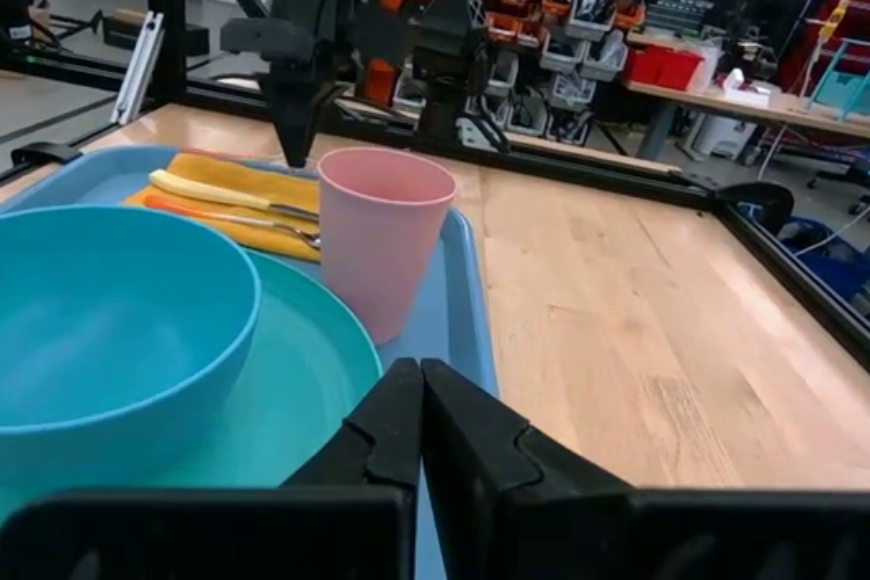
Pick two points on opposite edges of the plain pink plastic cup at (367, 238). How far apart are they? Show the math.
True span ≈ 6.7 cm
Opposite edges: (321, 220), (426, 261)
Span in pixels = sqrt((426 - 321)^2 + (261 - 220)^2) = 113 px
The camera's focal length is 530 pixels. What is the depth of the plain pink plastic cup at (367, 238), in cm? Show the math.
Distance from the camera = focal length * true span / span in pixels = 530 * 6.7 / 113 = 31.4 cm
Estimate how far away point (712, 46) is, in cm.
202.1
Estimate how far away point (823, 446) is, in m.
0.326
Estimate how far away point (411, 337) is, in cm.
35.6
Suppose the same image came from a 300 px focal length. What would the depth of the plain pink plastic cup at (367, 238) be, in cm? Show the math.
Distance from the camera = focal length * true span / span in pixels = 300 * 6.7 / 113 = 17.8 cm
